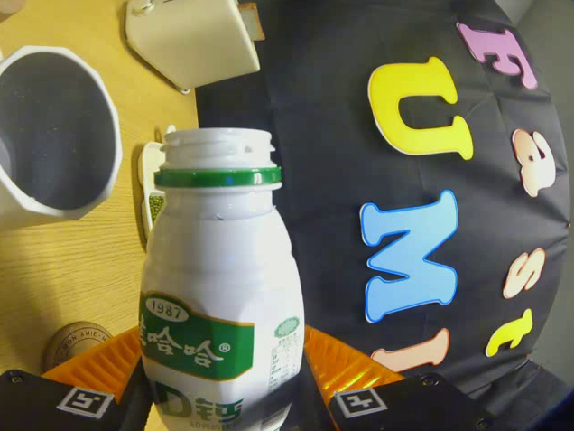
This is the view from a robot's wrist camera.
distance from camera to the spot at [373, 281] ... 29.4in.
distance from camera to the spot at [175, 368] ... 3.1in.
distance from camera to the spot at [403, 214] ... 29.0in.
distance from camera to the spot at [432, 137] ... 28.8in.
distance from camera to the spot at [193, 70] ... 18.7in.
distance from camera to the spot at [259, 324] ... 3.2in.
